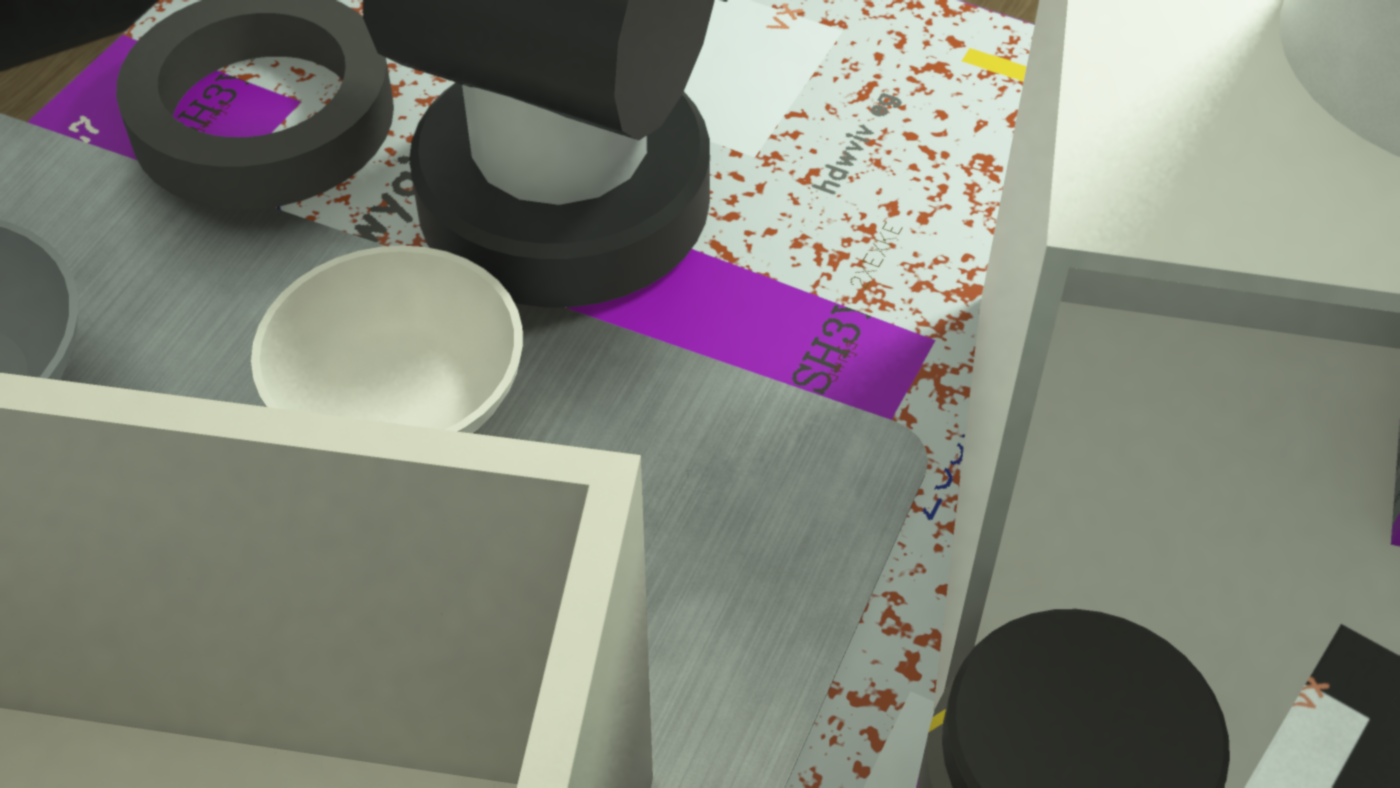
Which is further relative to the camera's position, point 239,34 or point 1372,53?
point 239,34

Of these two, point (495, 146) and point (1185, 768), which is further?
point (495, 146)

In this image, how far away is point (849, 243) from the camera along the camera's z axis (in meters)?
0.69

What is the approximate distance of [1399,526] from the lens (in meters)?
0.59

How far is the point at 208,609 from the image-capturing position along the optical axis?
488 millimetres

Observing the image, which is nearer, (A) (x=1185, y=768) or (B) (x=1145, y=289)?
(A) (x=1185, y=768)

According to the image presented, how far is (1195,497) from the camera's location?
61.2 centimetres

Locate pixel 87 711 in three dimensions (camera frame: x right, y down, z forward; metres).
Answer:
(-0.193, 0.100, 0.552)

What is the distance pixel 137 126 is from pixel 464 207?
14.7 cm

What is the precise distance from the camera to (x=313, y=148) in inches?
27.17

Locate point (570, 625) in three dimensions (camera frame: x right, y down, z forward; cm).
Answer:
(-2.9, 5.1, 38.7)

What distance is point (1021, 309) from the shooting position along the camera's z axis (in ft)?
1.38

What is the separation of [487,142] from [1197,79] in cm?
31.1

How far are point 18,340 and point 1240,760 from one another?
0.46m

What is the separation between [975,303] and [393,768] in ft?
0.93

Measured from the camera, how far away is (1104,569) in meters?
0.59

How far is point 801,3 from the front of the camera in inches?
30.92
